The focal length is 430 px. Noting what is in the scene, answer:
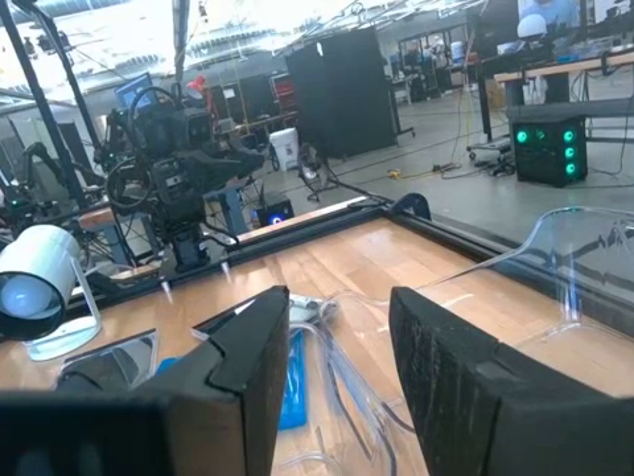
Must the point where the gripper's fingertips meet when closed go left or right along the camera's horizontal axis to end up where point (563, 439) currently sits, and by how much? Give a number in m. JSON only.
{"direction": "right", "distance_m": 0.021}

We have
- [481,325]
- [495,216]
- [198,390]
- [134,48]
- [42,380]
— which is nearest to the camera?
[198,390]

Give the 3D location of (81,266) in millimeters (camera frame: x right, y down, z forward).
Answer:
(-362, 44, 646)

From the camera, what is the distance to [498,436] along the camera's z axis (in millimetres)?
63

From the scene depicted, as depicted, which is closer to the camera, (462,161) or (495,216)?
(495,216)

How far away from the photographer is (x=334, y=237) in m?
0.796

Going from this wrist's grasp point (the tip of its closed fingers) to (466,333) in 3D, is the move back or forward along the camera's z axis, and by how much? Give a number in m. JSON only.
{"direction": "back", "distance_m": 0.033}

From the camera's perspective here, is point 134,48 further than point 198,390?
Yes

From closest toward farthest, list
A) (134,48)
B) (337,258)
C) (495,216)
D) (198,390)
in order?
(198,390) → (337,258) → (495,216) → (134,48)

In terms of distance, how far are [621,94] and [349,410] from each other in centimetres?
335.4

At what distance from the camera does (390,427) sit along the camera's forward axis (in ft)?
1.072

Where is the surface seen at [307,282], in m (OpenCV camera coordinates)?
(-0.015, 0.064, 0.626)

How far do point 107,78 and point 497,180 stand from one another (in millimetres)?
3600

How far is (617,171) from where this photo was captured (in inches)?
119.21

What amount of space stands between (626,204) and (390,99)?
268.5cm

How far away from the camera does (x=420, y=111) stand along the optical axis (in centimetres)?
475.1

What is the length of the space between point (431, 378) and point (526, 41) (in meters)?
3.981

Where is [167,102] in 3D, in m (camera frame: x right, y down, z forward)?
(-0.215, -0.194, 0.610)

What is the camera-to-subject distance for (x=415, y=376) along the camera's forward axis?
0.316ft

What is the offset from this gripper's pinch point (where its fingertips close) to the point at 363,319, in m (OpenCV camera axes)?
(0.046, 0.073, 0.379)

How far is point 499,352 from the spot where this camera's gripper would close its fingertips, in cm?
4.6

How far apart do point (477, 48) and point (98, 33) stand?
340.4cm

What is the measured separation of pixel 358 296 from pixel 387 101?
4.439 meters

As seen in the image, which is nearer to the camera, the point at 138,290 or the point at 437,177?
the point at 138,290

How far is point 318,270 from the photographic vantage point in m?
0.661

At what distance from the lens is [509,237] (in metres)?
2.504

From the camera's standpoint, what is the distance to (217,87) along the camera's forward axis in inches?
174.28
